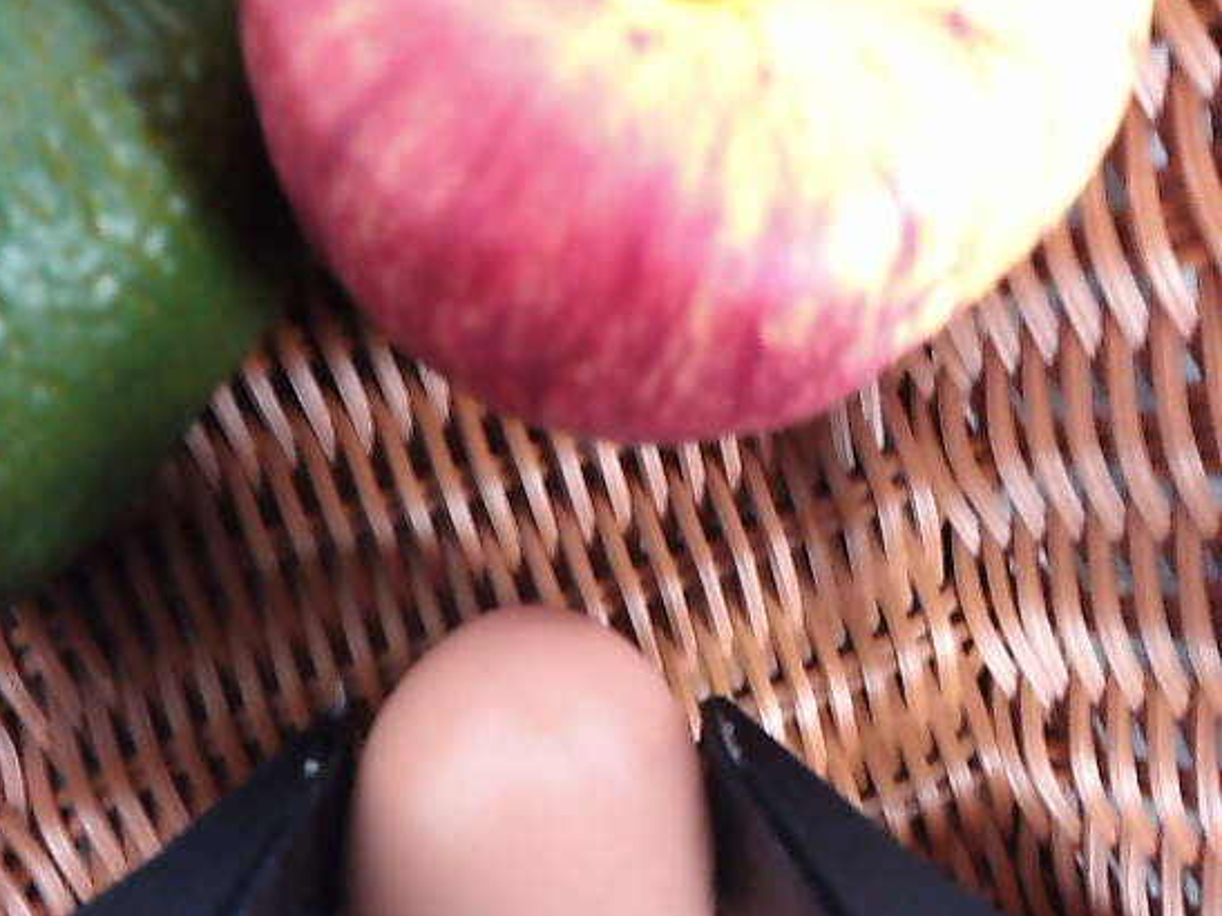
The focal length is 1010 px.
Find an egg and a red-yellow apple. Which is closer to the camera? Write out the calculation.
Egg: at (530, 856), depth ≈ 9.3 cm
Red-yellow apple: at (657, 197), depth ≈ 6.0 cm
Comparison: 6.0 < 9.3
Closer: red-yellow apple
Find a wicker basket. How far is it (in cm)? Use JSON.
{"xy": [950, 581], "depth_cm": 13.8}
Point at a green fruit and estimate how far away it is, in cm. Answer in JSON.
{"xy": [43, 235], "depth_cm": 8.3}
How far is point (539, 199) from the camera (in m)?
0.061
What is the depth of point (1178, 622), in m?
0.114
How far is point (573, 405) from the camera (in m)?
0.072
